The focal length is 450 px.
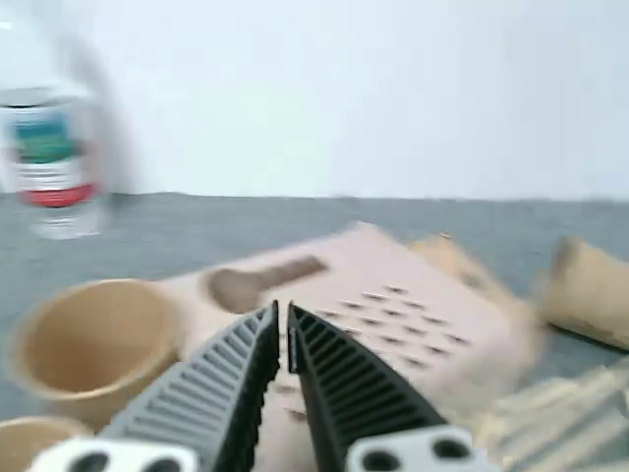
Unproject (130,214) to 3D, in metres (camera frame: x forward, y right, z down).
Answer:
(0.399, -0.156, -0.015)

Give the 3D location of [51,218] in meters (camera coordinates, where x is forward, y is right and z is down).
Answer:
(0.367, -0.207, -0.010)

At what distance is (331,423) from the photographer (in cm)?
8.4

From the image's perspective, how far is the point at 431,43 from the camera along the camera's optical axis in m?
0.397

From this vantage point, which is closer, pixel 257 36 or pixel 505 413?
pixel 505 413

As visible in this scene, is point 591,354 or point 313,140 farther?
point 313,140

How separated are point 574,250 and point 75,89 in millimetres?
375

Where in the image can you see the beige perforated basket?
(393, 306)

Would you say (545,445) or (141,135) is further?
(141,135)

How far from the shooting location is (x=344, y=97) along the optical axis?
1.371ft

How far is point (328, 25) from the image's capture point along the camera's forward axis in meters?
0.385

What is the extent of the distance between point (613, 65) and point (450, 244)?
0.791ft

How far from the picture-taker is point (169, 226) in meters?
0.384

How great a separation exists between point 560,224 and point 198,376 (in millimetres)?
386

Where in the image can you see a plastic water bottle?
[49,162]

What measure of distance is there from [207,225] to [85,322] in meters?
0.176

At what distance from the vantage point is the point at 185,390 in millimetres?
91

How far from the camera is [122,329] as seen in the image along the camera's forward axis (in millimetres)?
231

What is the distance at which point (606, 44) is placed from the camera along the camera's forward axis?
1.303 feet
